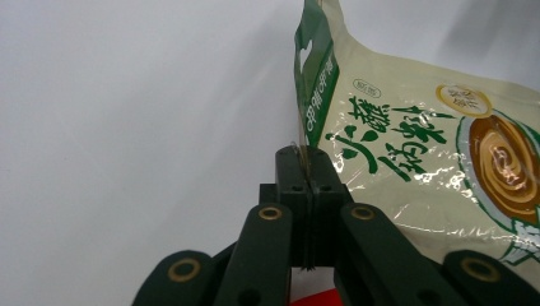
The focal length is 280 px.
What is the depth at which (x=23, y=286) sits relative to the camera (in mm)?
120

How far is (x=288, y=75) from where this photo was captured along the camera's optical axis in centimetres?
16.7

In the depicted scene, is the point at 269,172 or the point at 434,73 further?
the point at 434,73

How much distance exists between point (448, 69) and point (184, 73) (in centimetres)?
16.0

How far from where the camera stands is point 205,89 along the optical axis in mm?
163

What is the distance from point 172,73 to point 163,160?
5.7cm

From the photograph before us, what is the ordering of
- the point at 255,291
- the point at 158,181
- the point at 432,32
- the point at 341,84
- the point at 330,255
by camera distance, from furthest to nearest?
the point at 432,32 > the point at 341,84 > the point at 158,181 > the point at 330,255 > the point at 255,291

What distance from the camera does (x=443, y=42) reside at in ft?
0.59

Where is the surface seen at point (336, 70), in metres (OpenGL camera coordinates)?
(0.039, 0.048, -0.162)

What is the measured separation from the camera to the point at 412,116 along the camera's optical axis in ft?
0.48

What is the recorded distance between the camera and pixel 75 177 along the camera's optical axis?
0.14 m

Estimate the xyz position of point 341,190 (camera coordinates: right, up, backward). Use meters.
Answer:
(0.021, -0.011, -0.083)

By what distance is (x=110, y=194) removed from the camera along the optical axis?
137 mm

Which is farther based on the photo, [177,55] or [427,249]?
[177,55]

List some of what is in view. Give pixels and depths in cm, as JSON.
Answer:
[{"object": "pouch", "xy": [408, 134], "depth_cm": 14.1}]

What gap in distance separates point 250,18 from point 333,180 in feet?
0.48

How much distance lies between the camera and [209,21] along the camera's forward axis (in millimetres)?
186

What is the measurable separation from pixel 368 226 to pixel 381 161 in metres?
0.07
